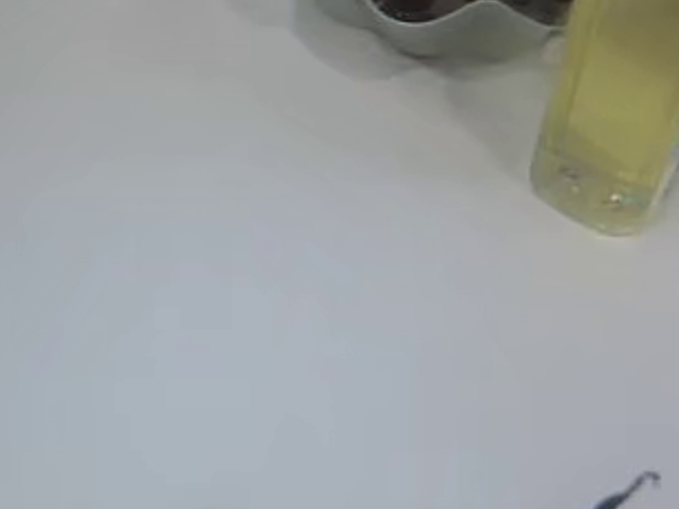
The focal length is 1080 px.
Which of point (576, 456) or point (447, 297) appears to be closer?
point (576, 456)

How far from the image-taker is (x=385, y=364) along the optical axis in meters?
0.430

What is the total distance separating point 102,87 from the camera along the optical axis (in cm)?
52.6

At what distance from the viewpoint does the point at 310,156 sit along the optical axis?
50.5 centimetres

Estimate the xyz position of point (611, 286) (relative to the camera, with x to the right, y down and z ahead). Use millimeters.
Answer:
(117, 14, 463)

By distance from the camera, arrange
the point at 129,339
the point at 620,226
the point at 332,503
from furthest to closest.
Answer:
1. the point at 620,226
2. the point at 129,339
3. the point at 332,503

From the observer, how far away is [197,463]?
0.397m

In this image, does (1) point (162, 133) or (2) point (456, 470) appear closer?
(2) point (456, 470)

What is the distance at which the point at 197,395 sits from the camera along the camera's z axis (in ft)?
1.365

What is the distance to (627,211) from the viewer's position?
0.472 meters

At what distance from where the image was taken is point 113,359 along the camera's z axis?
0.424m

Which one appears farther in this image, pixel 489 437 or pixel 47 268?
pixel 47 268

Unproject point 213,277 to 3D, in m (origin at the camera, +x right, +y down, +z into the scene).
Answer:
(-0.052, 0.010, 0.454)

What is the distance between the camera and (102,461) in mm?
395

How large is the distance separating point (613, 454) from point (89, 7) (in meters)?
0.342

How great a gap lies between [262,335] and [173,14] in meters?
0.208

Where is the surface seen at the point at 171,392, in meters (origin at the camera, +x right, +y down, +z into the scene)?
(-0.064, 0.053, 0.416)

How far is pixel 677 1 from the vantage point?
0.395m

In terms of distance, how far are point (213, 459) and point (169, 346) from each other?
0.054m

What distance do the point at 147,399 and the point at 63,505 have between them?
0.051 metres

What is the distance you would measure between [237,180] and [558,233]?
0.145m

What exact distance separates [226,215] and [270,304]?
2.08 inches

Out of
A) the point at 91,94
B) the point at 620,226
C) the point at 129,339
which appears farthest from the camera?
the point at 91,94
